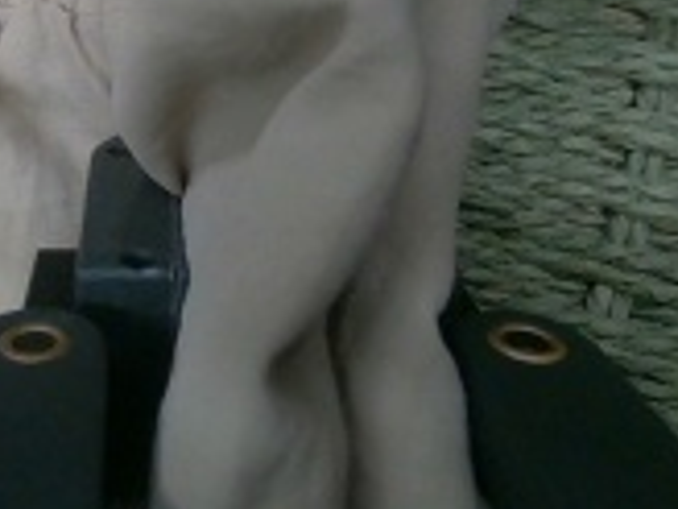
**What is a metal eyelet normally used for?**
Reinforcing a hole

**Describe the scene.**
A pale, draped piece of fabric hangs down the middle of a dim, slightly blurry view. Dark pieces with brass-coloured eyelets sit at the lower left and right. A greenish woven surface fills the right side, and more pale cloth is at the upper left.

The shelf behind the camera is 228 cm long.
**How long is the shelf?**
228 cm

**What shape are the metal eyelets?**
Round

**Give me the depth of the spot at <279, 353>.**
The depth of the spot at <279, 353> is 69 mm.

